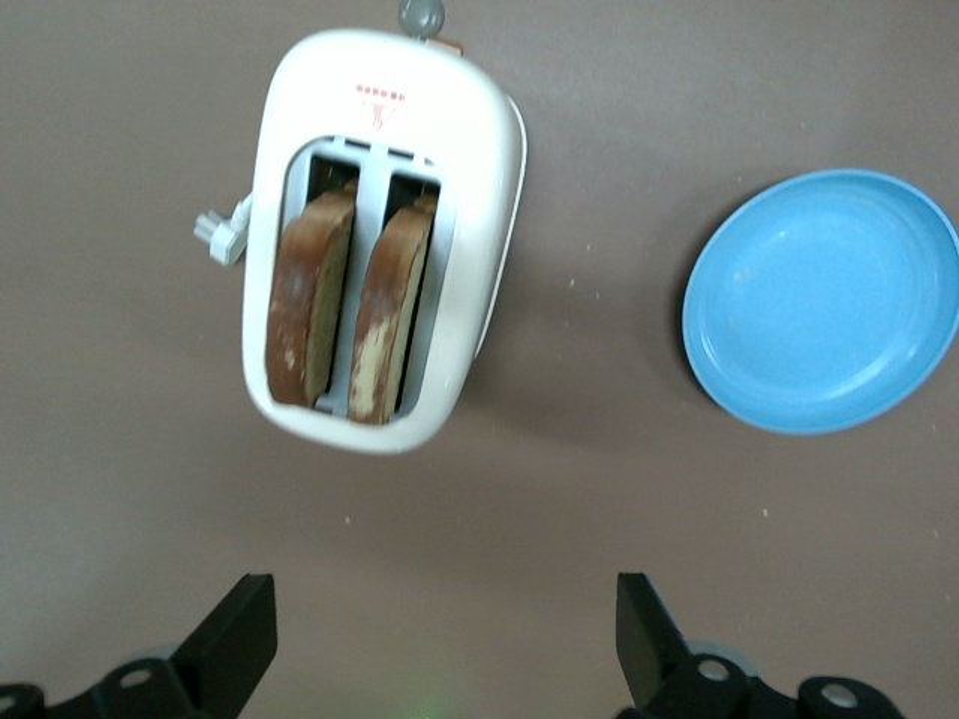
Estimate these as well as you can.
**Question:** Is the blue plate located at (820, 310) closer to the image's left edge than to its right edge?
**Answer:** No

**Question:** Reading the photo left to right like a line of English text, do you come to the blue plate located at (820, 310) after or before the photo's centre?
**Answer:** After

